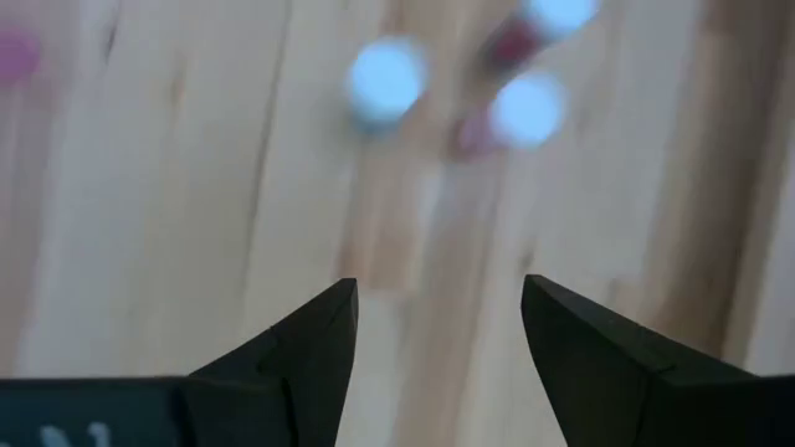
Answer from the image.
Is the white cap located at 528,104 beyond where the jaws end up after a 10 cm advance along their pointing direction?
No

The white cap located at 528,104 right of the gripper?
Yes

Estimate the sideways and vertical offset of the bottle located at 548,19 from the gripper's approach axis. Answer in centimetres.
5 cm right, then 8 cm up

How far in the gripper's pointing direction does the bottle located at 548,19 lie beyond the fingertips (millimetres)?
75 mm

